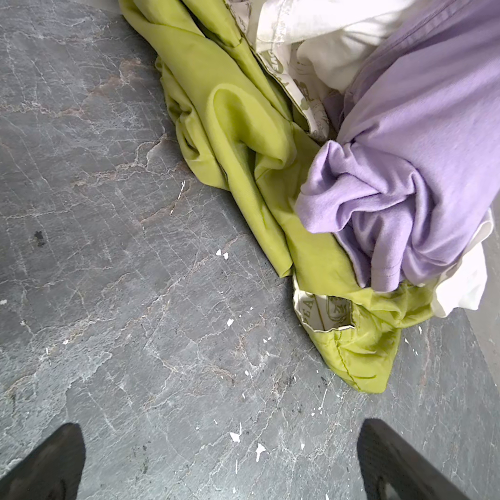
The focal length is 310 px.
Cam view up-or-down from the gripper axis for the cloth @ <455, 90>:
up
L/R of the cloth @ <455, 90> w.r.t. gripper:
right
the cloth @ <455, 90> forward distance from tips along the gripper's pointing direction:
6 inches
